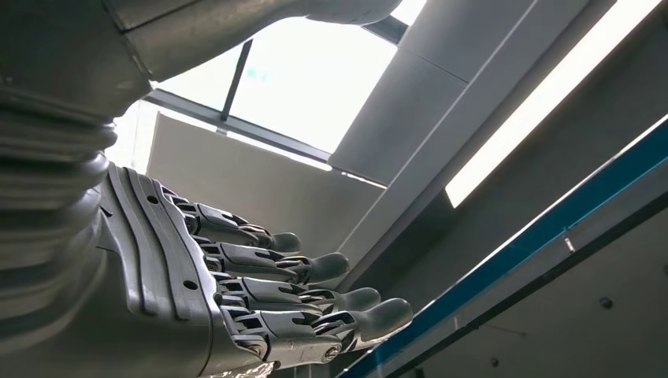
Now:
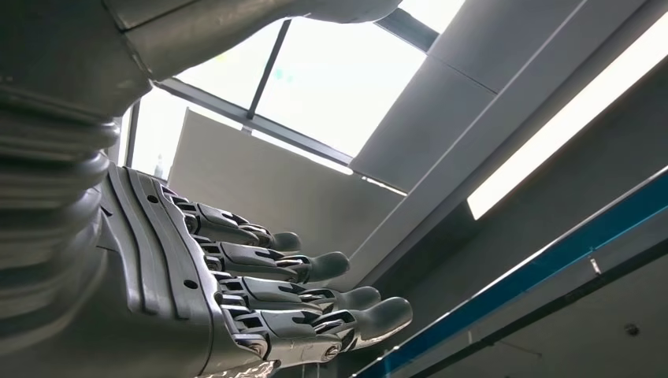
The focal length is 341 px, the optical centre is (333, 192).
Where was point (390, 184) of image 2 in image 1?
[369, 178]
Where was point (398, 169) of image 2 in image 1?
[376, 163]
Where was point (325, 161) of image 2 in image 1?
[303, 159]
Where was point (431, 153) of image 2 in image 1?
[408, 145]
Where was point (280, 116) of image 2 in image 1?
[257, 116]
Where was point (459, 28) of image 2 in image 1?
[428, 21]
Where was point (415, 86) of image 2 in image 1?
[388, 79]
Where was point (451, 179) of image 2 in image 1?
[429, 169]
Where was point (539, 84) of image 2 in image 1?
[508, 72]
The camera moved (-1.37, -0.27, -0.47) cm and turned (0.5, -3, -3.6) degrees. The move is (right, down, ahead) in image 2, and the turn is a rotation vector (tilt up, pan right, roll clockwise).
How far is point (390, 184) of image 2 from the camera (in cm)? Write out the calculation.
Match in image 1: (369, 178)
Lens distortion: small
Corrected for the turn = (369, 178) rotated by (-0.5, 3, 3.6) degrees = (388, 184)
Disparity in x = 388 - 390 = -2 px, too small to triangulate
Depth ≈ 359.8 cm
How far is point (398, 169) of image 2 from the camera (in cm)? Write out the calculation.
Match in image 1: (376, 163)
Lens distortion: small
Corrected for the turn = (376, 163) rotated by (-0.5, 3, 3.6) degrees = (396, 169)
Disparity in x = 396 - 398 = -2 px, too small to triangulate
Depth ≈ 345.9 cm
